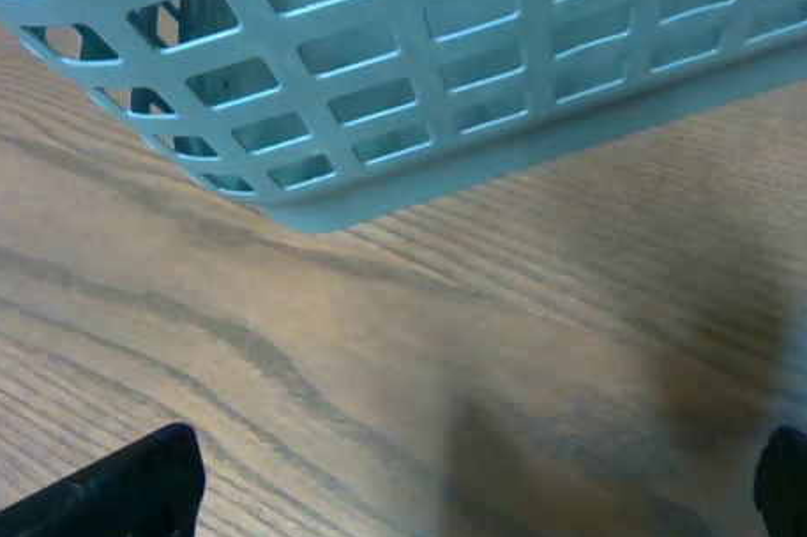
Estimate how far from the lens the basket at (352, 71) is. Measure in centimeters. Tell me briefly.
It's 16.2 cm away.

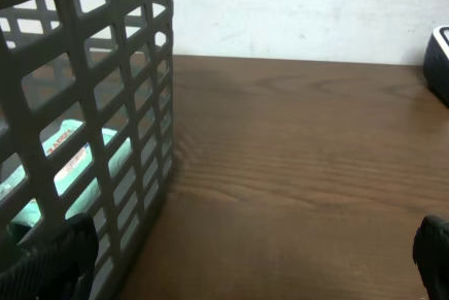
Estimate how far from the lens the basket at (21, 140) is. Measure in centimeters. Tell me briefly.
It's 10.9 cm away.

